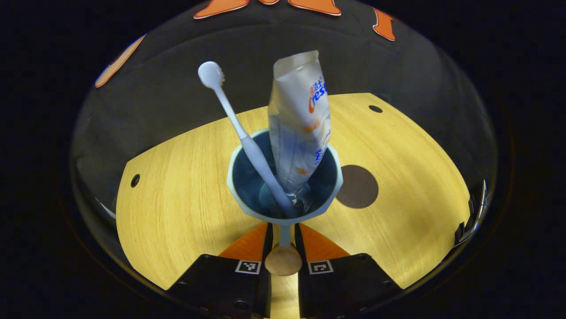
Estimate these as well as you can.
From where the picture was taken, the spot at pixel 223,202 is about 242 mm away.
The spot at pixel 372,254 has a depth from the camera of 150 mm.
The light wooden desktop at 177,194 is at a depth of 255 mm.
The z-distance from the camera to the dark brown round coaster at 358,187 is 233 mm.
Relative to the camera, the spot at pixel 182,238 sits at a depth of 186 mm.
From where the picture was taken, the spot at pixel 341,230 is about 190 mm away.
